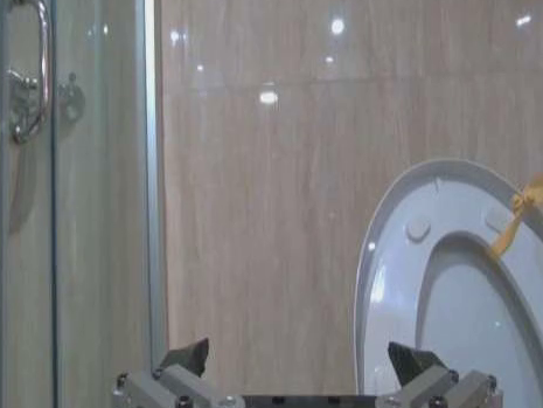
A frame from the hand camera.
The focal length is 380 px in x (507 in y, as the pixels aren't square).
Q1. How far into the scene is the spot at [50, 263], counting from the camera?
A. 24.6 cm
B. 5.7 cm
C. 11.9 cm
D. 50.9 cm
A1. D

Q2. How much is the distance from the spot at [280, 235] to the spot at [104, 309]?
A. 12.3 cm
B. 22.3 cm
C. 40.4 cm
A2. C

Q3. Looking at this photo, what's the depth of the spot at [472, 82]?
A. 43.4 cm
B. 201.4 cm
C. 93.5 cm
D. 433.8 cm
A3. C

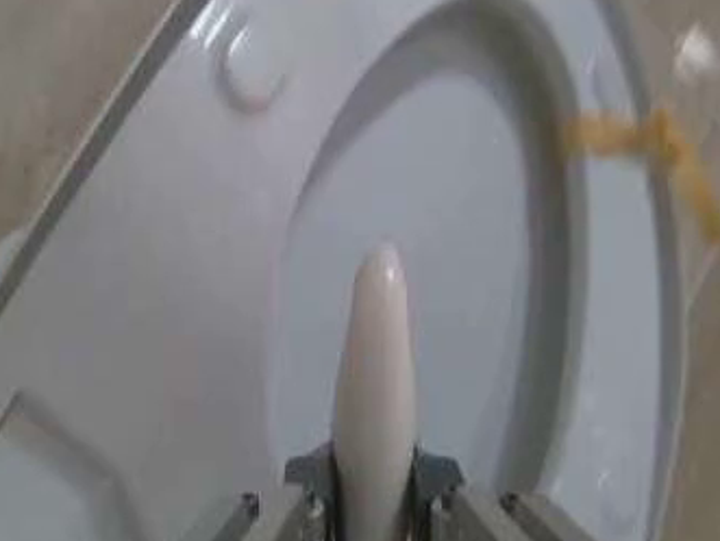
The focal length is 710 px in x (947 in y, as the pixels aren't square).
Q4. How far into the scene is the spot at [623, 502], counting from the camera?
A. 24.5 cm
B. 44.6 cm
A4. B

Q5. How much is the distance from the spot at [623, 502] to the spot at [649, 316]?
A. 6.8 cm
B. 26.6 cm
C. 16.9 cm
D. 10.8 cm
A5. D

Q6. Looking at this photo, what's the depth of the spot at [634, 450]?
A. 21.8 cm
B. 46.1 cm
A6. B

